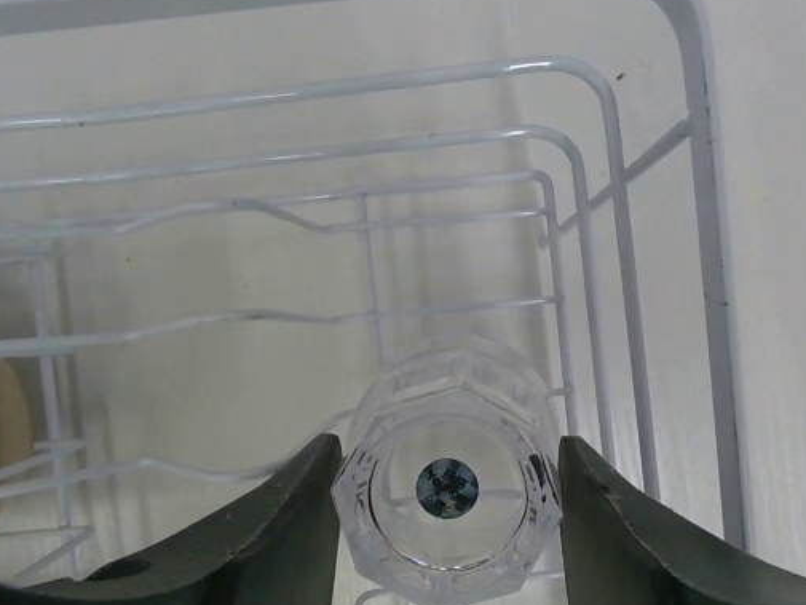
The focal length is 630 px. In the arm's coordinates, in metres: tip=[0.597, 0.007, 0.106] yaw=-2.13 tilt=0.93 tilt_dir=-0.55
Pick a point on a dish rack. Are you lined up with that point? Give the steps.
Dish rack: at (393, 211)
Going straight down, the gripper lands at: (453, 449)
Offset right in the picture ≈ -0.024 m
Offset up in the picture ≈ 0.079 m
Picture right, in the arm's axes = (cos(yaw), sin(yaw)) = (cos(-2.13), sin(-2.13)) = (-0.531, -0.848)
Picture up, in the arm's axes = (-sin(yaw), cos(yaw)) = (0.848, -0.531)
Move = offset right × picture right + offset up × picture up = -0.024 × (-0.531, -0.848) + 0.079 × (0.848, -0.531) = (0.080, -0.022) m
New position = tip + move = (0.597, 0.007) + (0.080, -0.022) = (0.677, -0.015) m
Length of the move = √(0.080² + (-0.022)²) = 0.083 m
Lined up (within 0.02 m)? 0.083 ≥ 0.02, so no
